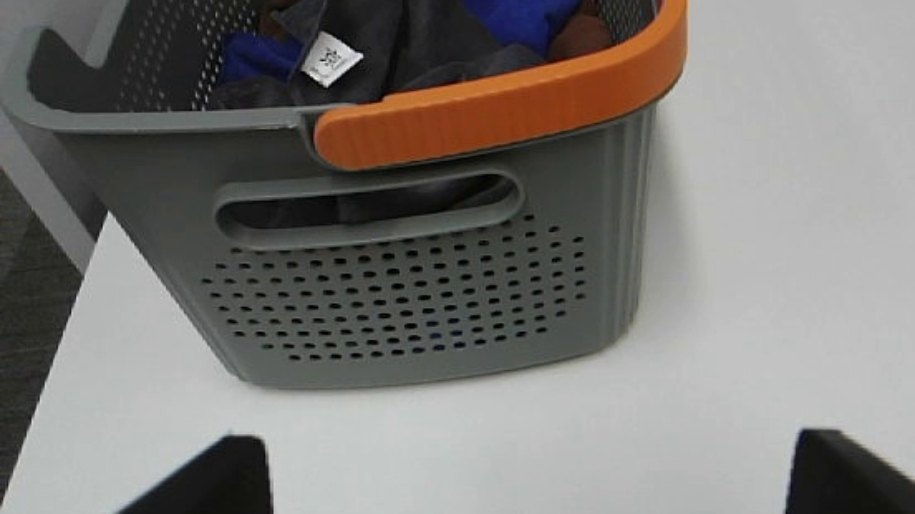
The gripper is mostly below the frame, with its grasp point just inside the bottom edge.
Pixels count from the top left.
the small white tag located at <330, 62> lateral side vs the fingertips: left
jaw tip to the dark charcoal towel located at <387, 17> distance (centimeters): 40.0
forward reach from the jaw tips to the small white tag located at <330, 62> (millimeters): 350
